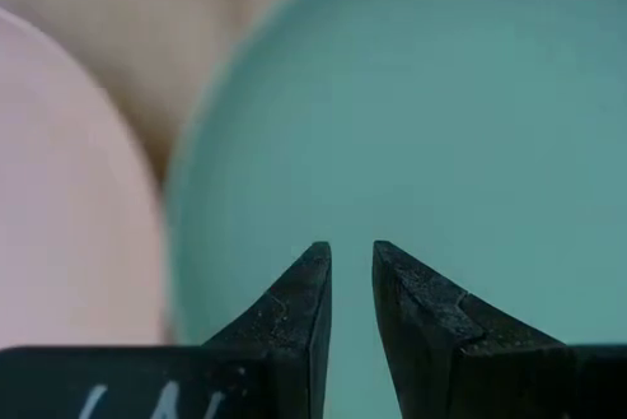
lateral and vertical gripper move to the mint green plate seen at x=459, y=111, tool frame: Right: 4 centimetres, up: 3 centimetres.
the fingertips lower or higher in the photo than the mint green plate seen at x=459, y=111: Lower.
